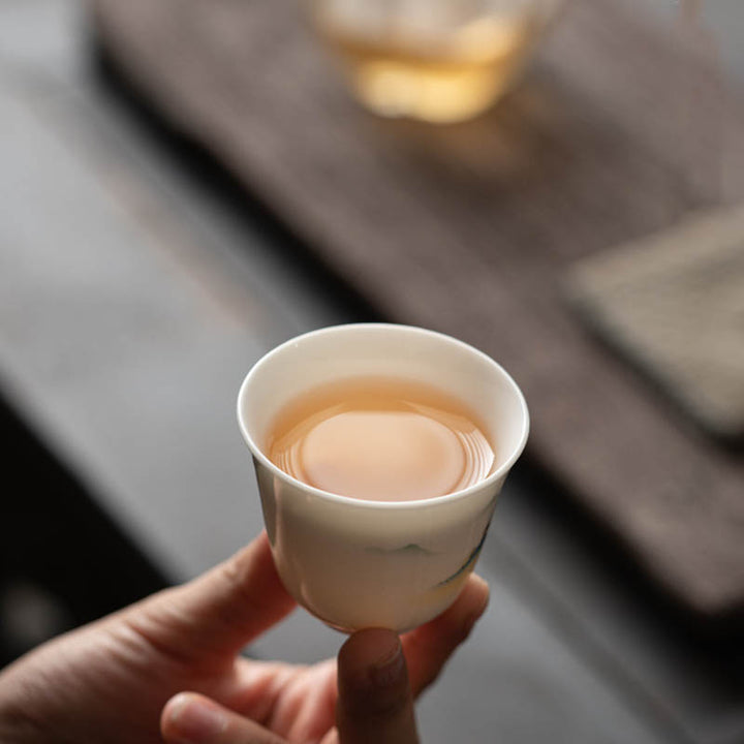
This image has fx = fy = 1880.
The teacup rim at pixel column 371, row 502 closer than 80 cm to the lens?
yep
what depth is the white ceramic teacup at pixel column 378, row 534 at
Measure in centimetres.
Around 42 cm.
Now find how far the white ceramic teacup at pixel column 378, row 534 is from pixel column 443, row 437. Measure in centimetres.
My estimate is 5 cm.
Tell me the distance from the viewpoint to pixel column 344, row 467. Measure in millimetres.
Roughly 451 mm from the viewpoint.
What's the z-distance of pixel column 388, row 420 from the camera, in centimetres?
Maybe 47 cm.
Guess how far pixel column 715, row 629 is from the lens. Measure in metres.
That's 0.62 m.
